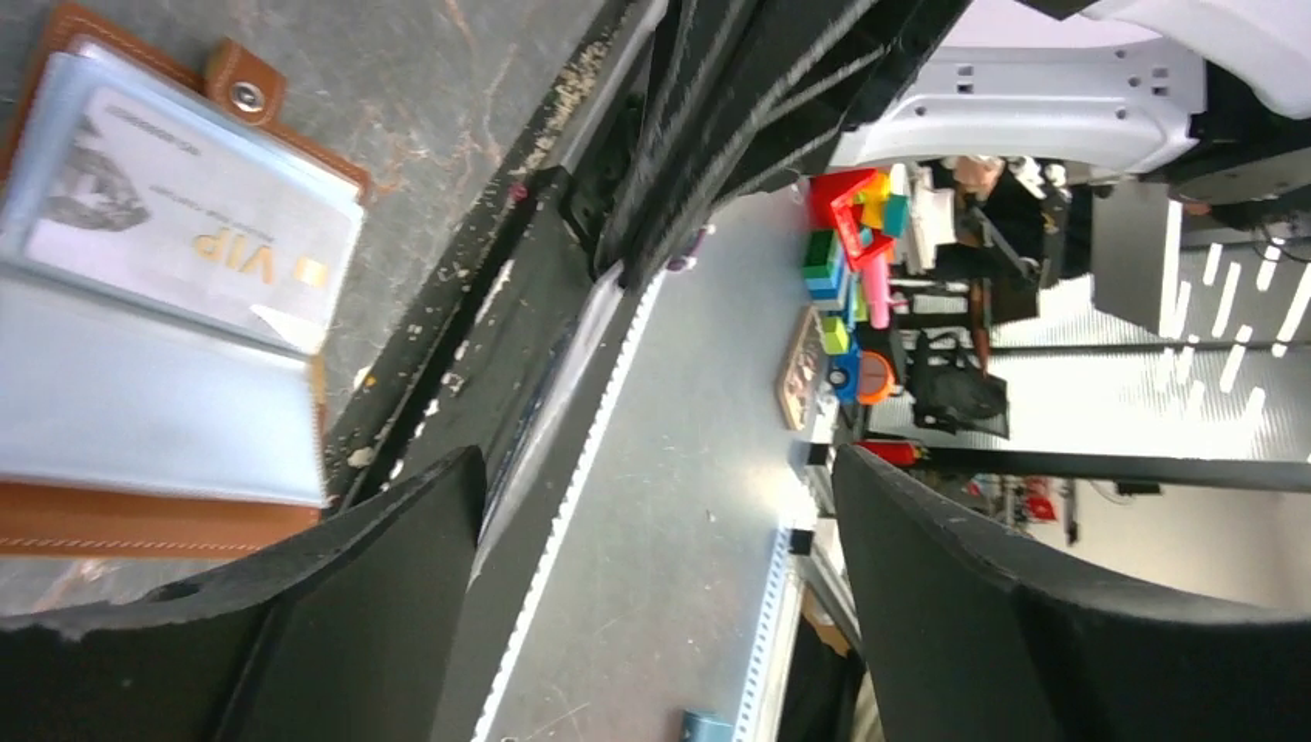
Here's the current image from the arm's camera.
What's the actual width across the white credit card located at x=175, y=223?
55 mm

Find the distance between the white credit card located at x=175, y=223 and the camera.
209 mm

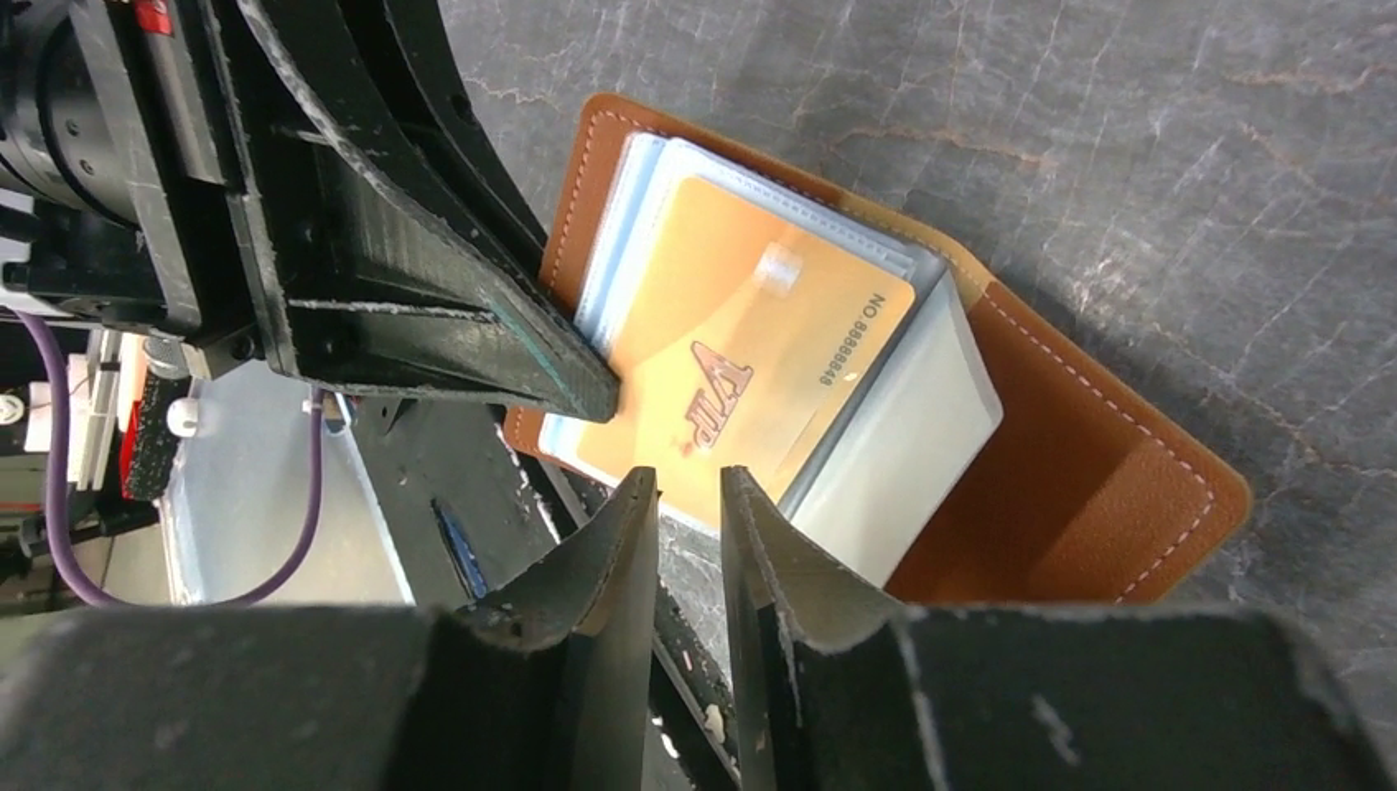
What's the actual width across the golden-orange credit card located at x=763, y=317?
53 mm

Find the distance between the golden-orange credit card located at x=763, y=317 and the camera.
156 mm

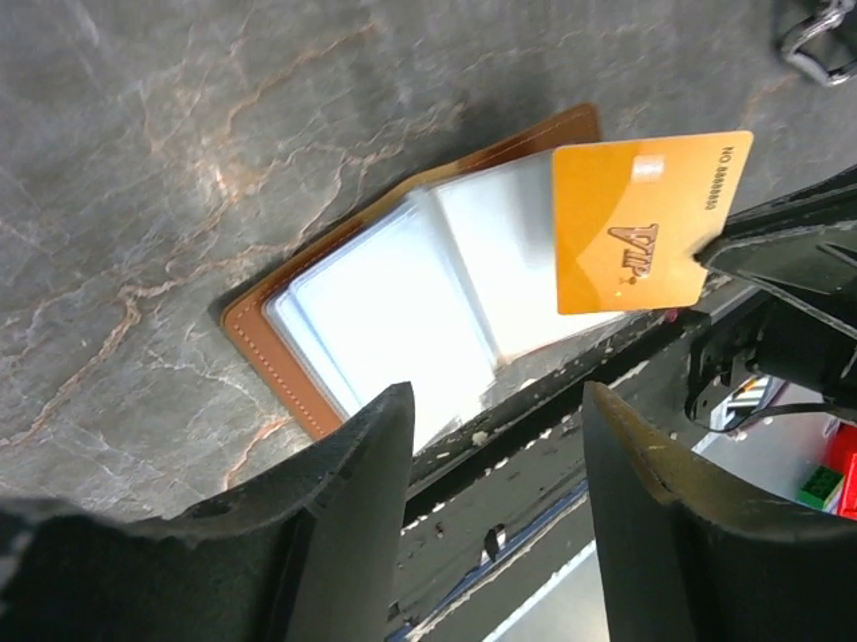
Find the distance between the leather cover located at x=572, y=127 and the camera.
241 mm

